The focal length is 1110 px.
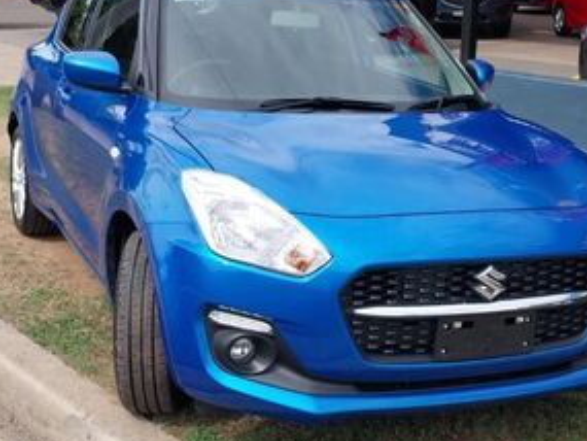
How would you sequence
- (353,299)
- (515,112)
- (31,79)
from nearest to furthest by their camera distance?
1. (353,299)
2. (31,79)
3. (515,112)

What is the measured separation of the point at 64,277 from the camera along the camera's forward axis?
5609mm

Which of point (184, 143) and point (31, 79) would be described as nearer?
point (184, 143)

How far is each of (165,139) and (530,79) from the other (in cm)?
567

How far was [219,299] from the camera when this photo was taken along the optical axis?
336cm

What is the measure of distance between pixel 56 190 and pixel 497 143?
7.40 ft

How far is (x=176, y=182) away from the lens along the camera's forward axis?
3.65 meters

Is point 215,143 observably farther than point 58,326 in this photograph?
No

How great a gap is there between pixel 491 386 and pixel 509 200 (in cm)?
59

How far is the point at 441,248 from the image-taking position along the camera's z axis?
10.9ft

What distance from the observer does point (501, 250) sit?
339 cm

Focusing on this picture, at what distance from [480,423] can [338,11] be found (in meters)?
1.95

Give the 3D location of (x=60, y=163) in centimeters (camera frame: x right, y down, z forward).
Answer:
(-109, -26, 521)

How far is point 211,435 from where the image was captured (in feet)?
12.4

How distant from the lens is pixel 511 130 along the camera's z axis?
14.2ft

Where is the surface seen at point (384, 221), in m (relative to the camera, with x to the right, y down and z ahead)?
(0.28, 0.00, 3.41)

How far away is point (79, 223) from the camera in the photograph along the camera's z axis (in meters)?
4.86

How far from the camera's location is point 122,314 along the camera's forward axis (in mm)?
3797

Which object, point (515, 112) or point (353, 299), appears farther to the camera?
point (515, 112)

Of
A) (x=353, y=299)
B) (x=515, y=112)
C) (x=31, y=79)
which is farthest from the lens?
(x=515, y=112)

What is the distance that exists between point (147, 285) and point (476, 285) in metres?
1.08

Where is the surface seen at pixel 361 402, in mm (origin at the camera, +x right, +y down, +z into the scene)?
(206, 551, 3376)

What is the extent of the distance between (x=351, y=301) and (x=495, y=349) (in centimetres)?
50
